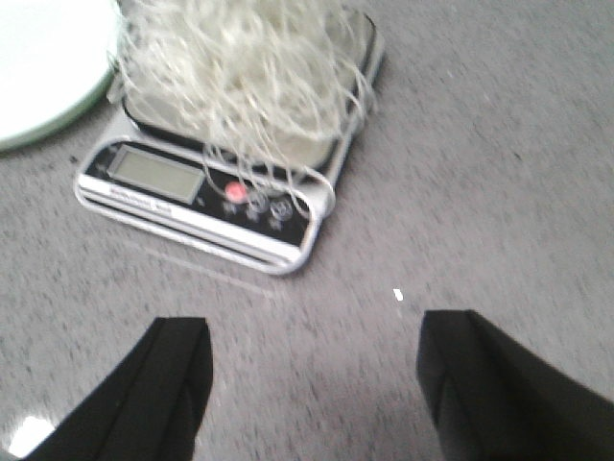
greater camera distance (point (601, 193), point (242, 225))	point (601, 193)
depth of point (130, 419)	0.076 m
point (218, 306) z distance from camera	0.275 m
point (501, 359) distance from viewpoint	0.087 m
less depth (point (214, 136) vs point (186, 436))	point (186, 436)
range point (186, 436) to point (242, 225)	0.193 m
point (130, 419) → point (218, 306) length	0.201 m
